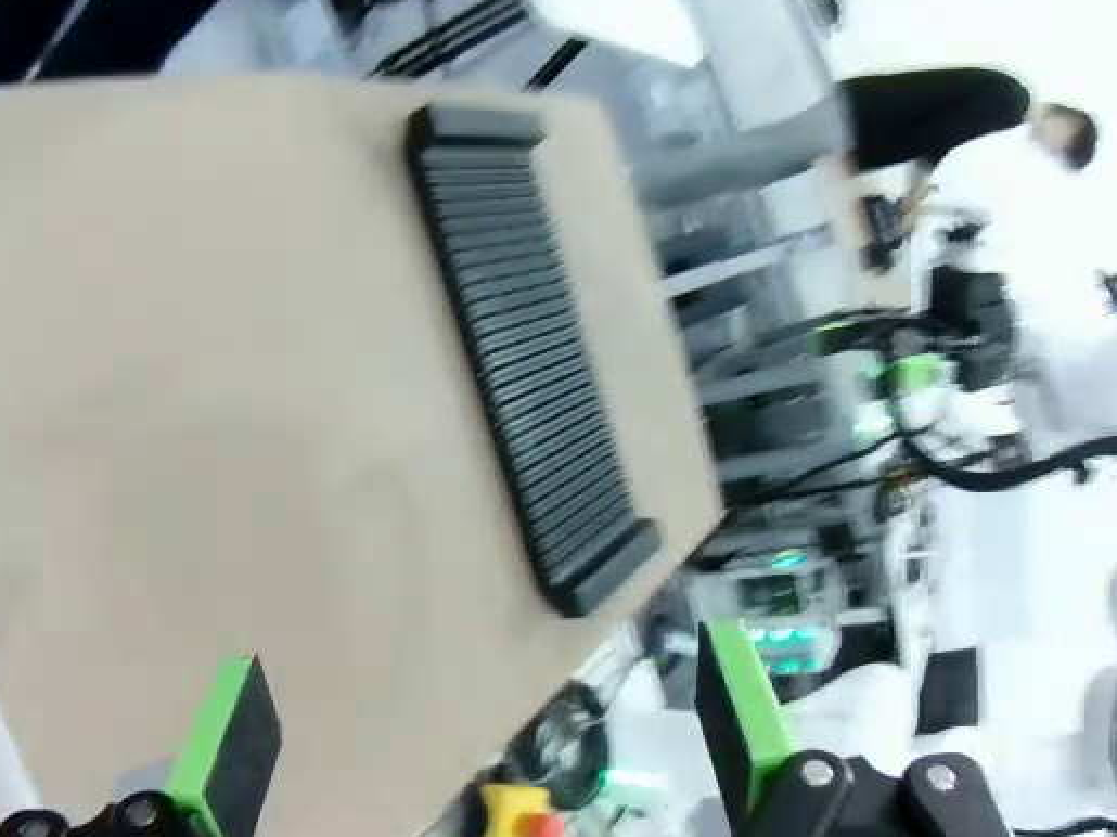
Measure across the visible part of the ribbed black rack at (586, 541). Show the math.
Actual size ≈ 48.1 cm
Opposite edges: (463, 108), (606, 598)
Size in the image = √((606 − 463)² + (598 − 108)²) = 510 px
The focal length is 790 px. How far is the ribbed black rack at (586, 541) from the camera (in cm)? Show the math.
Distance = focal length × actual size ÷ size in the image = 790 × 48.1 ÷ 510 = 74.5 cm
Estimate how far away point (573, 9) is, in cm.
99.8
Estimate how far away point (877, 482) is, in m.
2.24
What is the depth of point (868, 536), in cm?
231.7
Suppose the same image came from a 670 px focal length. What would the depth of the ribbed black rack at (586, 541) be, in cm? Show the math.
Distance = focal length × actual size ÷ size in the image = 670 × 48.1 ÷ 510 = 63.2 cm
